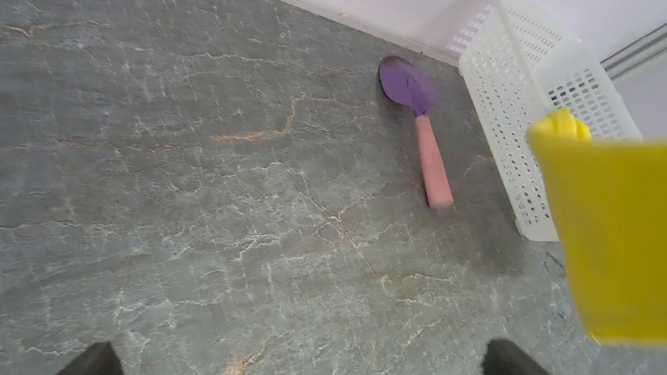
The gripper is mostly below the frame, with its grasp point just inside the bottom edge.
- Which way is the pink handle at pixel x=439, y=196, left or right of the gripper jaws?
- Easy: right.
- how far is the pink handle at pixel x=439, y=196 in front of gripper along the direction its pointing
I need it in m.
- 0.280 meters.
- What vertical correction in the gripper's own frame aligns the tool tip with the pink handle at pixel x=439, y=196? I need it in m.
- Move the gripper 0.133 meters down.
